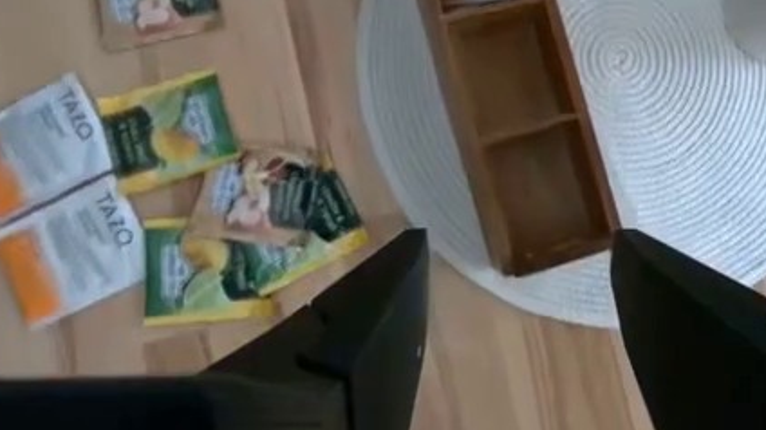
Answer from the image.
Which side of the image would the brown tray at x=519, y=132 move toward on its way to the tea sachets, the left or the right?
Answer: Left
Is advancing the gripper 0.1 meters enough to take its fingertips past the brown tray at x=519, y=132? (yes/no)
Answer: No
